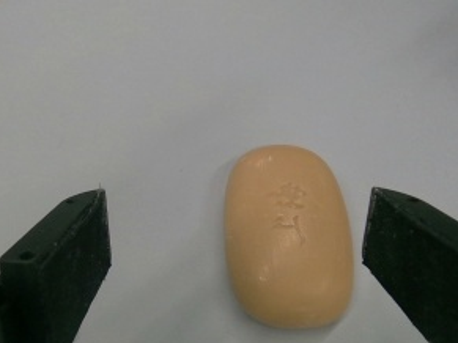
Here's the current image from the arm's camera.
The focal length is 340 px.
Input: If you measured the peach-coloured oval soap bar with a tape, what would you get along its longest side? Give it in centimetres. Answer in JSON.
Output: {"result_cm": 8.6}
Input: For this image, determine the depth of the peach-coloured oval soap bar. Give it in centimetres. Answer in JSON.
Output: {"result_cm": 14.8}
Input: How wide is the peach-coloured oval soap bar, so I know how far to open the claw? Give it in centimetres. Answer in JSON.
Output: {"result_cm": 5.5}
